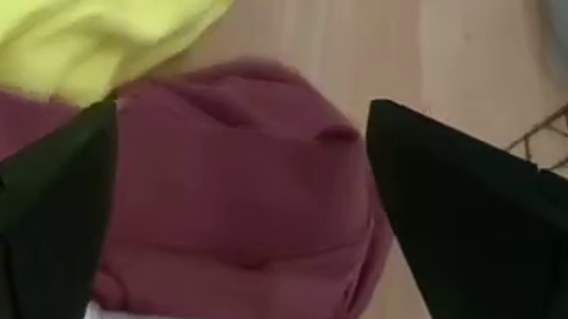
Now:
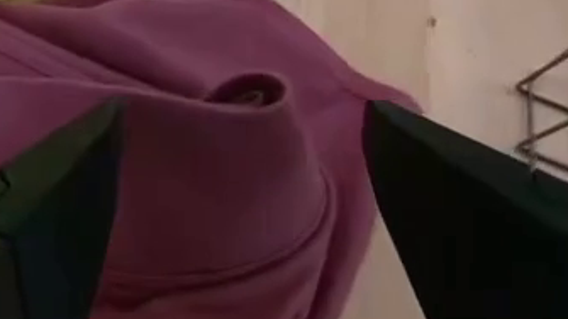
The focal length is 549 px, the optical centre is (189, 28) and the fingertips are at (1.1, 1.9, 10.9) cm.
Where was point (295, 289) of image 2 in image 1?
[349, 267]
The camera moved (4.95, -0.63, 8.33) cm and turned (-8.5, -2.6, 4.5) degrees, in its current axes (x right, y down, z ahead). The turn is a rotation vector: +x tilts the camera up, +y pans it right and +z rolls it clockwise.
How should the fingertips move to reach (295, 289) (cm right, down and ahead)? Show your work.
Match in image 1: (349, 267)
Lens distortion: small
Without the rotation = (349, 267) rotated by (8.5, 2.6, -4.5) degrees = (382, 165)
Shift in y = 165 − 289 = -124 px
Pixels from centre = 165 − 28 = 137 px
Depth = (focal length × move down − pixels from centre × move ahead) ÷ shift = (549 × (-0.63) − 137 × 8.33) ÷ (-124) = (-345.87 − 1141.21) ÷ (-124) = -1487.08 ÷ (-124) = 12.0 cm
Right of the camera = (x − centre x) × depth ÷ focal length = (295 − 189) × 12.0 ÷ 549 = 2.3 cm
Down from the camera = (y − centre y) × depth ÷ focal length = (289 − 28) × 12.0 ÷ 549 = 5.7 cm
From the fingertips = (right, down, depth) − fingertips = (2.3, 5.7, 12.0) − (1.1, 1.9, 10.9) = (1.2, 3.8, 1.1) cm
Between the fingers? no
